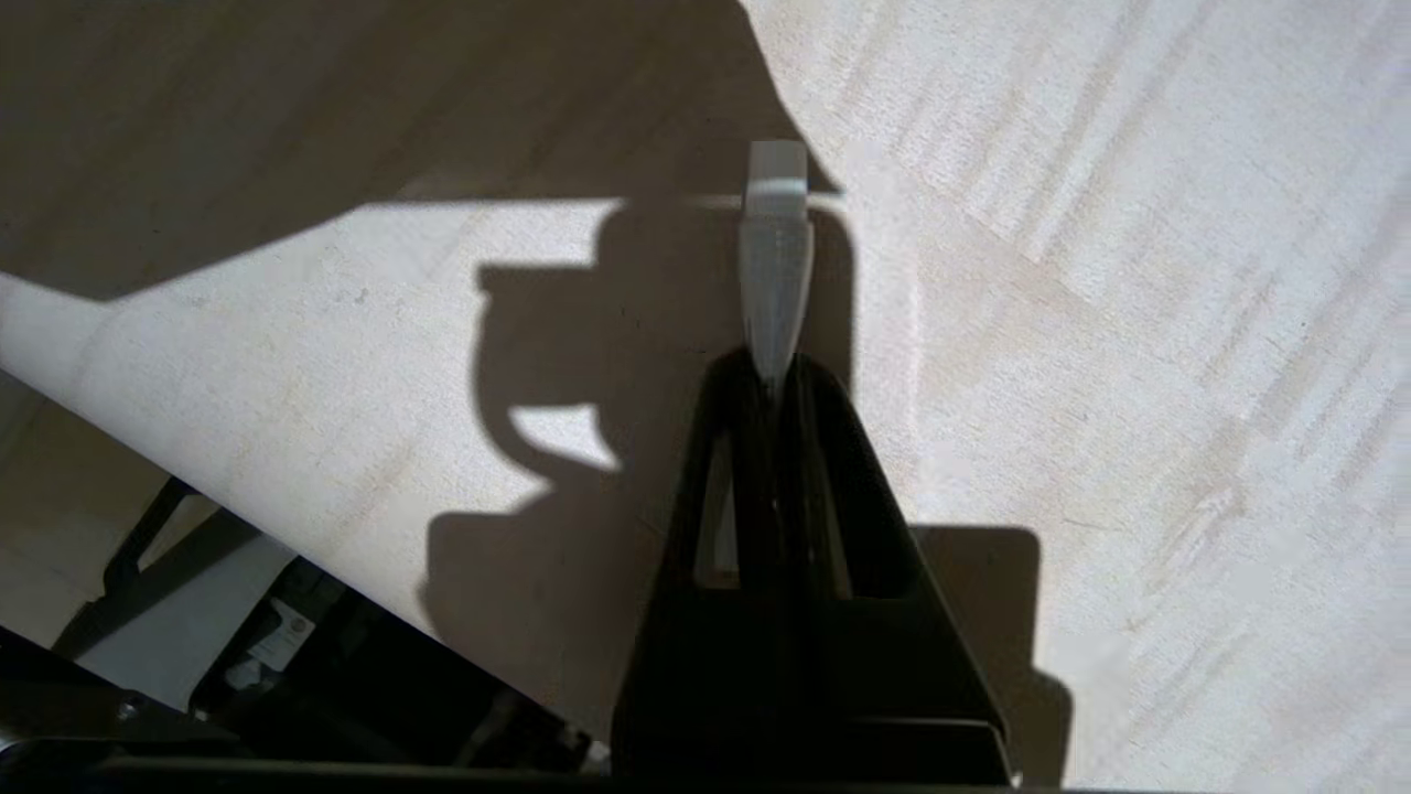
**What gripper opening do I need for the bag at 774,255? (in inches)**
0.5 in.

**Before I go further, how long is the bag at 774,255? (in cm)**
4.3 cm.

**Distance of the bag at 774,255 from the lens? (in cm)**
11.0 cm.

